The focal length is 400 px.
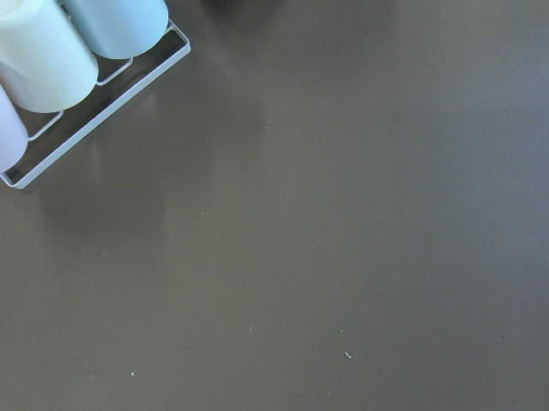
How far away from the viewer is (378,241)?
0.413 meters

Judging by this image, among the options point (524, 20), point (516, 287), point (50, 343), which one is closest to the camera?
point (50, 343)

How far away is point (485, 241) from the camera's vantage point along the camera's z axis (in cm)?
41.9

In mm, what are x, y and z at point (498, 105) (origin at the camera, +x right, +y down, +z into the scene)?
(248, -113, 439)

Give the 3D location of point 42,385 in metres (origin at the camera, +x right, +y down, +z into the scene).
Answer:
(-0.222, 0.171, 0.378)

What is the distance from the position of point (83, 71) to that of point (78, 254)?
7.05 inches

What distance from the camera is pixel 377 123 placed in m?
0.429

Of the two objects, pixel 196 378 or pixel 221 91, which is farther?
pixel 221 91

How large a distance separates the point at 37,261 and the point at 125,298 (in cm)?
9.5

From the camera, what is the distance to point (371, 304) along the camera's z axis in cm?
40.4

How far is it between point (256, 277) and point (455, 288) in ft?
0.675

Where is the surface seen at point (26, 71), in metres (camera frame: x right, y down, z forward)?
(-0.181, -0.099, 0.288)

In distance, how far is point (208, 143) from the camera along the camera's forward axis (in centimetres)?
41.7

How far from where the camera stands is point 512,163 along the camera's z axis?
1.417 feet

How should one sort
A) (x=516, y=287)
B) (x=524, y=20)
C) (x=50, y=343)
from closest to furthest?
1. (x=50, y=343)
2. (x=516, y=287)
3. (x=524, y=20)

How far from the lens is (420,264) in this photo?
0.412m

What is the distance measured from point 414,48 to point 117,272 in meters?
0.398

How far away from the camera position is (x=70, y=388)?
1.245 feet

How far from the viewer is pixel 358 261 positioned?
0.409 metres

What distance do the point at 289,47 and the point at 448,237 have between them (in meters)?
0.266

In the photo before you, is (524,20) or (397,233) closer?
(397,233)

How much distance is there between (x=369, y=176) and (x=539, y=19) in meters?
0.279

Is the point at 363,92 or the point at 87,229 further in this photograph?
the point at 363,92
